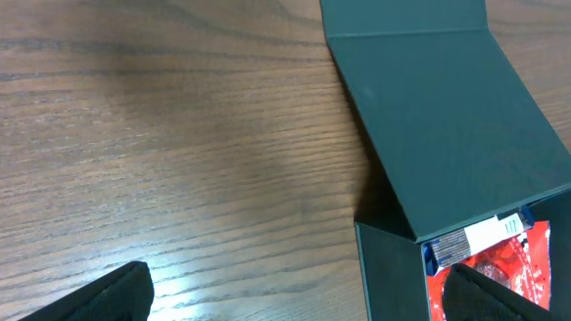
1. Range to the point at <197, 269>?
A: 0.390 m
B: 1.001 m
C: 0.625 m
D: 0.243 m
D
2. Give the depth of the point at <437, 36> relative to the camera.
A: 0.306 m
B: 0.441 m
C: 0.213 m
A
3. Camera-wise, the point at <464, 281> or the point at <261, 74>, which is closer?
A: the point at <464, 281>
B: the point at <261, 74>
A
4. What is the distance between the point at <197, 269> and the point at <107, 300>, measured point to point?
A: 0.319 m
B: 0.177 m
B
